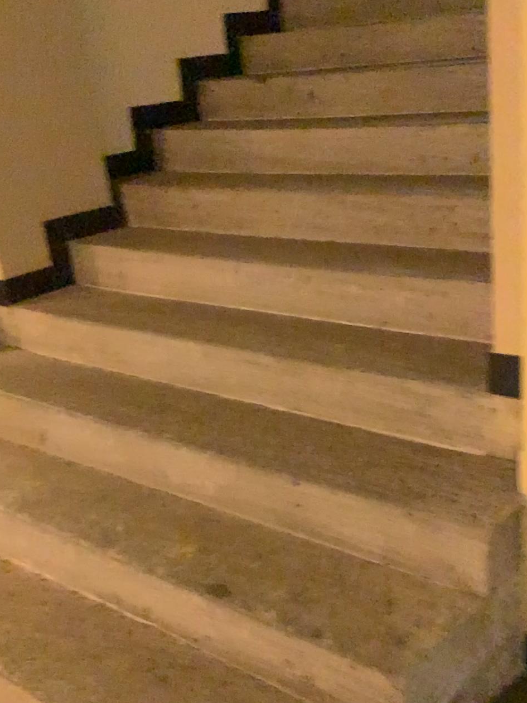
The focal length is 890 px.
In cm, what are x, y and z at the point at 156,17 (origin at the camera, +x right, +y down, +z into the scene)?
(-43, -135, 371)

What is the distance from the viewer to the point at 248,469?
84.3 inches

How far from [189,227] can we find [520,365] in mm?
1630

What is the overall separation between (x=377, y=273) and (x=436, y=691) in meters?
1.29

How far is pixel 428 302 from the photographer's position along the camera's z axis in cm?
233

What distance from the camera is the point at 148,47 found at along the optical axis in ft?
12.1

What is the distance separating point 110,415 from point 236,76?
76.5 inches

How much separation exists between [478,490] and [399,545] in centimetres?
21

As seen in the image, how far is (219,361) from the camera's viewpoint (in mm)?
2520

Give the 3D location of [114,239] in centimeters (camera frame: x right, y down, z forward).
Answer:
(-55, -41, 336)

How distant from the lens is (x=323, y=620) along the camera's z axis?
177 cm

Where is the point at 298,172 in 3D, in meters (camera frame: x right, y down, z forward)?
(0.13, -0.63, 3.18)

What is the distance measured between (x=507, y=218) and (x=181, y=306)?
1359 millimetres

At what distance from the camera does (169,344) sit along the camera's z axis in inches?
105

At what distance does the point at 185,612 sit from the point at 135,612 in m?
0.21

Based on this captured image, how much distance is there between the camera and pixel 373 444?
2.13m

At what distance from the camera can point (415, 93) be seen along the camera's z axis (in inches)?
125

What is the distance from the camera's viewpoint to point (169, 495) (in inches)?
92.0
